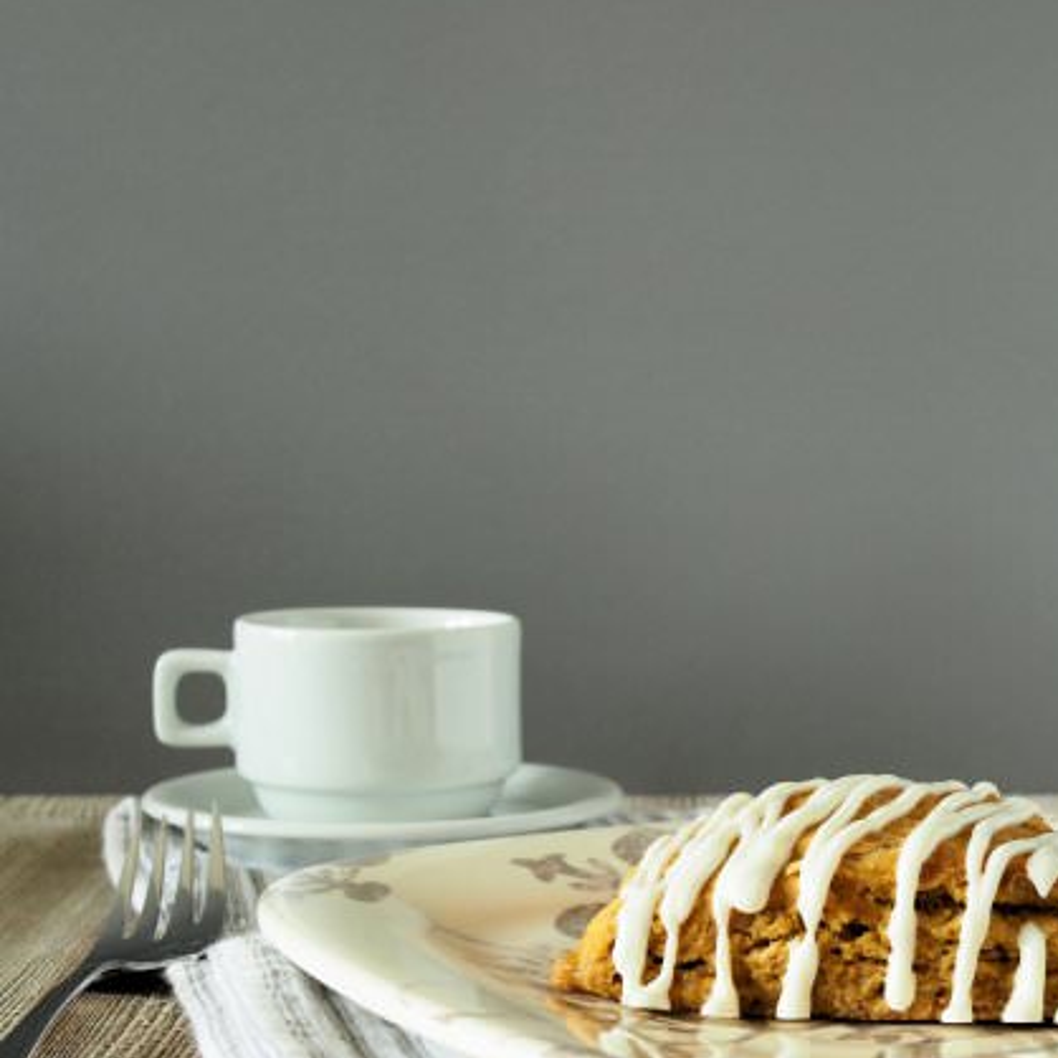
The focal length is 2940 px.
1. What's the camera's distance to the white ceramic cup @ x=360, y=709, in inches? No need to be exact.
Its depth is about 31 inches.
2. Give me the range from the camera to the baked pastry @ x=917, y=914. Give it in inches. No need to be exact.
Estimated at 23 inches.
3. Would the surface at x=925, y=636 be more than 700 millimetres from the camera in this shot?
Yes
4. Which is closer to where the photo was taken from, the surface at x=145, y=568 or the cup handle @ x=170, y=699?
Pretty sure it's the cup handle @ x=170, y=699.
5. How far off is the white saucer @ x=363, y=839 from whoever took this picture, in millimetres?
I'd say 753 millimetres.
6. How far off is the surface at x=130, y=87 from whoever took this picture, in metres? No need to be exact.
I'd estimate 0.94 metres.
